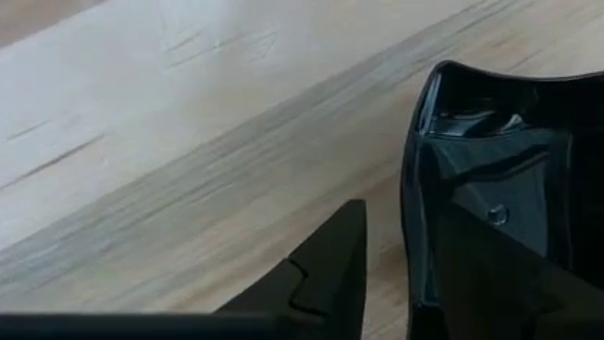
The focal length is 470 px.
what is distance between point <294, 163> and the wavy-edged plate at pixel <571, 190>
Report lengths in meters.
0.081

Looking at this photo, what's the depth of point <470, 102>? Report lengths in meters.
0.123

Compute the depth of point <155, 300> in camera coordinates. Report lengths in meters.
0.139

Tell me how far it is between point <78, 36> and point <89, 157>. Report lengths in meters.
0.032

